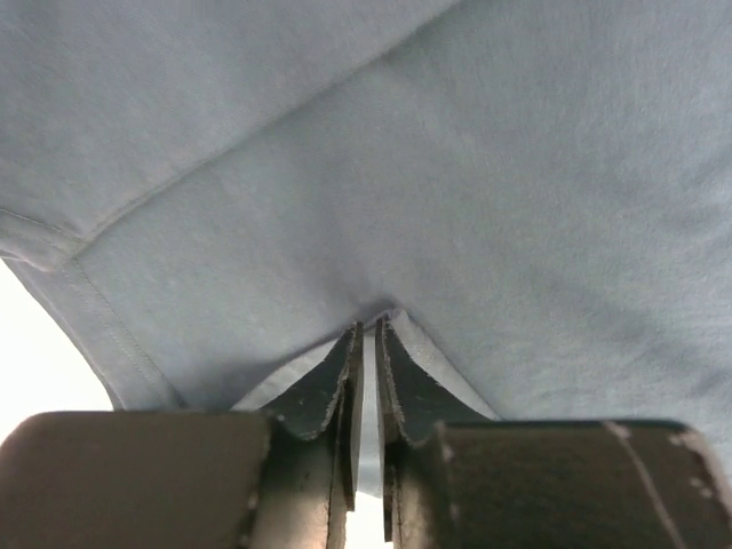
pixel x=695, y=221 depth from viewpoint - 134 millimeters
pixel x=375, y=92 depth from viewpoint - 126 millimeters
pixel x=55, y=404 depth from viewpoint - 215 millimeters
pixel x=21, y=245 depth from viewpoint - 168 millimeters
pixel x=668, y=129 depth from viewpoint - 122 millimeters
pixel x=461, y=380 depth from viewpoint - 176 millimeters
